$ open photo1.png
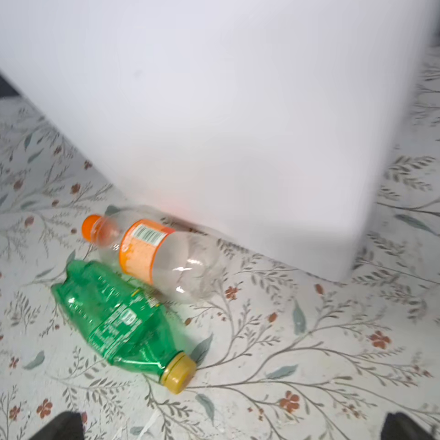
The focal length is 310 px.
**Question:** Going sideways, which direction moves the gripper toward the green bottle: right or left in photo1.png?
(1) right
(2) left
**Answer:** 2

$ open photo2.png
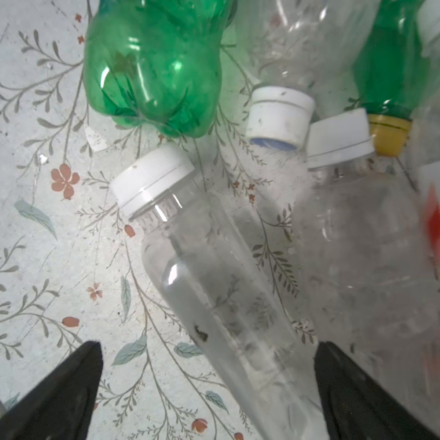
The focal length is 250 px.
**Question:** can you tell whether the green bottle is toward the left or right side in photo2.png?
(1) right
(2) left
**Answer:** 1

